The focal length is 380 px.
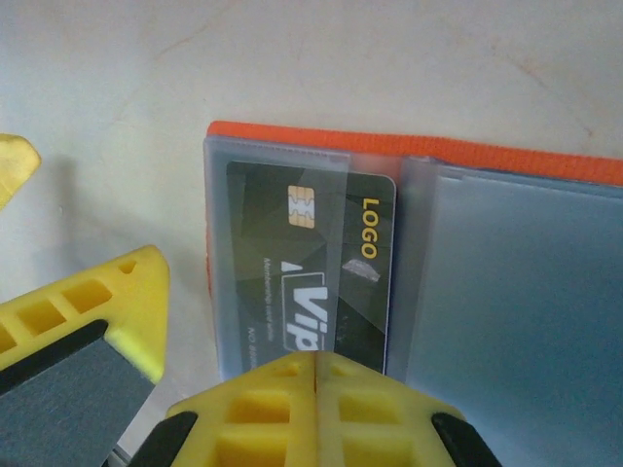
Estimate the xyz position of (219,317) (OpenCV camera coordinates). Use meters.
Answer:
(-0.036, 0.034, 0.153)

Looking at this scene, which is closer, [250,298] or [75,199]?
[250,298]

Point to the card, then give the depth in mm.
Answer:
(302, 243), 118 mm

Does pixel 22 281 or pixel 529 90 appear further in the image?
pixel 22 281

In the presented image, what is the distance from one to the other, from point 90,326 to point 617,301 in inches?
4.66

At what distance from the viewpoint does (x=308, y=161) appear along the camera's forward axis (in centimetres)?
11.0

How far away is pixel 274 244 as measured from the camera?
12.5 cm

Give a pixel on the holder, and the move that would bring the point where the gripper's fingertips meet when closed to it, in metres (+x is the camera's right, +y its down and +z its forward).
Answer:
(516,282), offset (0.046, -0.022, -0.008)

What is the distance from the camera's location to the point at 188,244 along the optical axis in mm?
155

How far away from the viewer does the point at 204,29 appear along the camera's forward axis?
120 millimetres

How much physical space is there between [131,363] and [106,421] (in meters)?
0.02

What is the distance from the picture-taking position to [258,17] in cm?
10.8

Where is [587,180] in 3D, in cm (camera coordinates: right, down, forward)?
(5.5, -1.1, 7.5)

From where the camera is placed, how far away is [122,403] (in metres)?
0.11

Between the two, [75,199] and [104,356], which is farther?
[75,199]

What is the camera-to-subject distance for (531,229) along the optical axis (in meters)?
0.08

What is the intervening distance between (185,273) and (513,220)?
0.13 m

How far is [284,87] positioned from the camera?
4.31 inches
